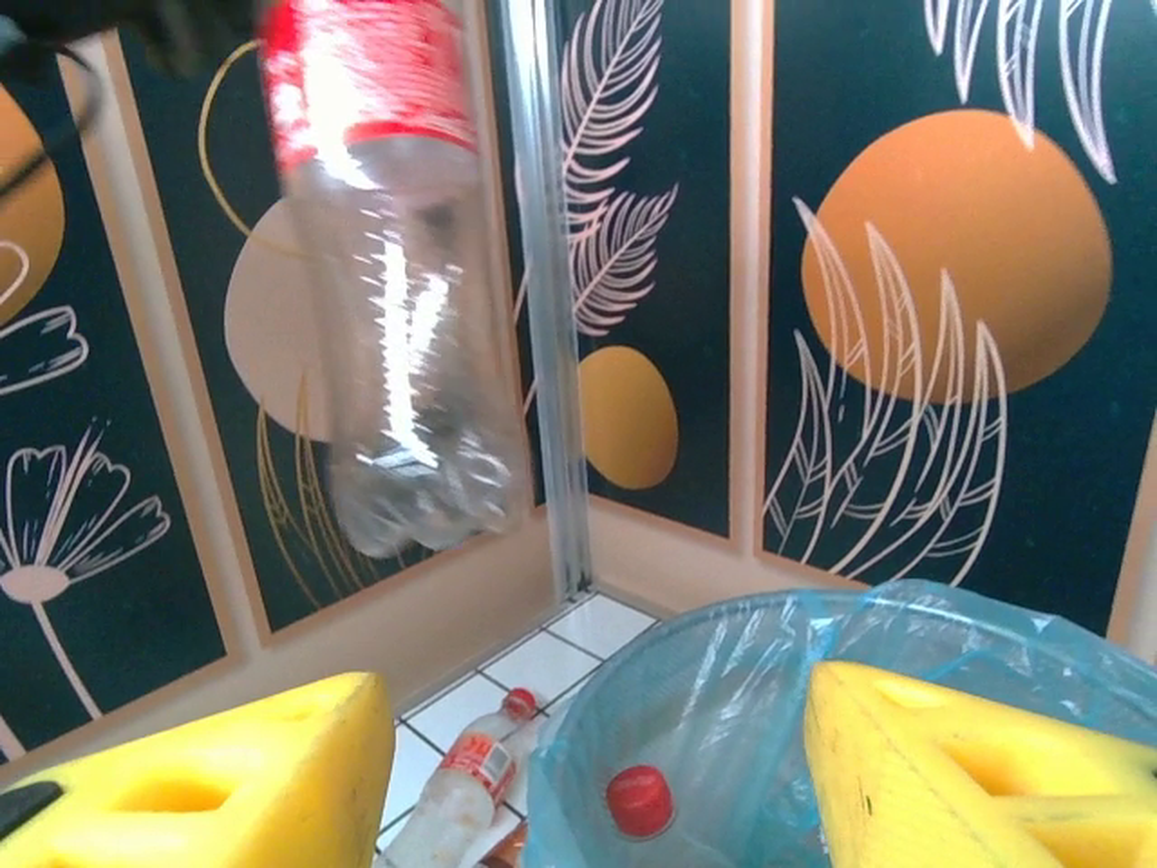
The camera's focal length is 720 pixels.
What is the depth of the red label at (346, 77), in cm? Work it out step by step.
True size ≈ 5.9 cm
Edge pixels: (264, 87), (461, 64)
Size in the image = √((461 − 264)² + (87 − 64)²) = 198 px
Distance from the camera = focal length × true size ÷ size in the image = 720 × 5.9 ÷ 198 = 21.5 cm
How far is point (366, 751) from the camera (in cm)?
8.4
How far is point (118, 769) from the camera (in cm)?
6.6
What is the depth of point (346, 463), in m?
0.206
